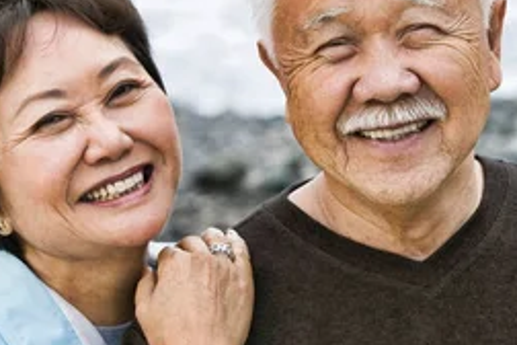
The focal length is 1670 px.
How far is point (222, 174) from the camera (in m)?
9.812
